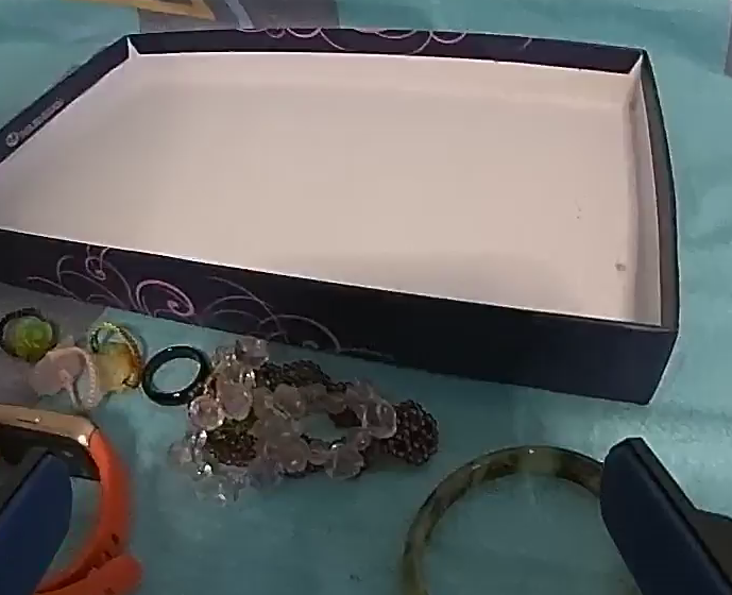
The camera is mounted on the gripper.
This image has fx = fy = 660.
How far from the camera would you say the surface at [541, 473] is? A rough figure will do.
Approximately 16 centimetres.
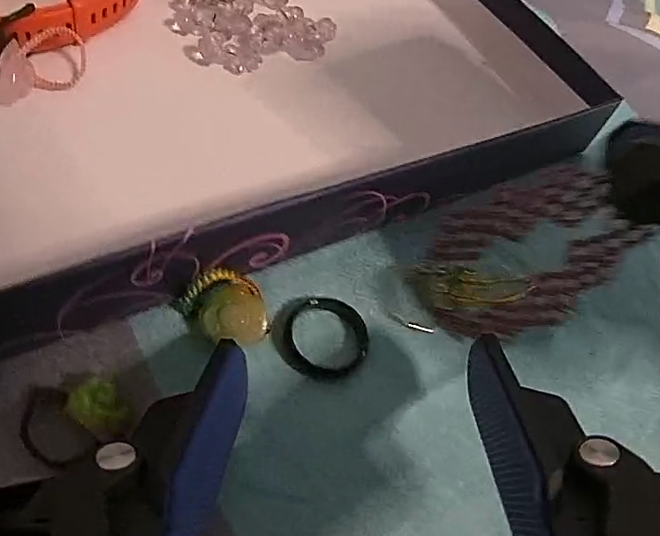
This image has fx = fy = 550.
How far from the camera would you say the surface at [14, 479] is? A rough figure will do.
Approximately 10 centimetres.
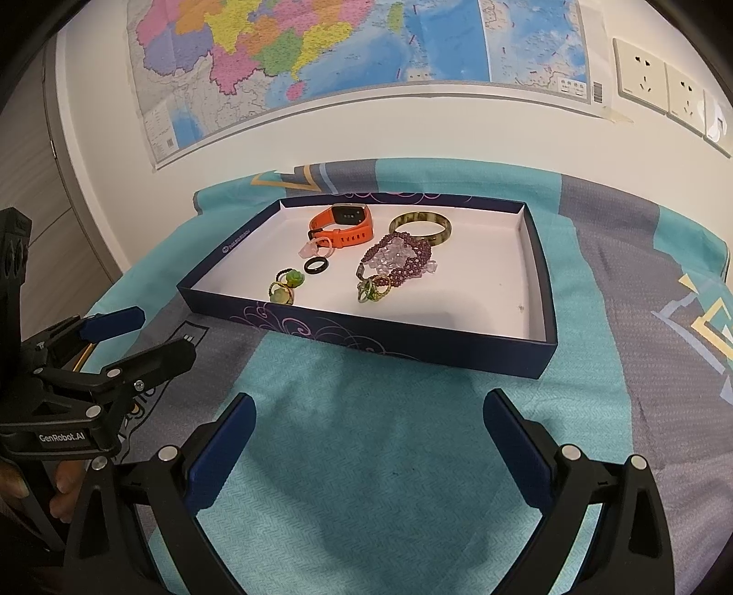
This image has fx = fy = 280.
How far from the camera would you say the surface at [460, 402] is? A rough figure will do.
Approximately 14 centimetres.
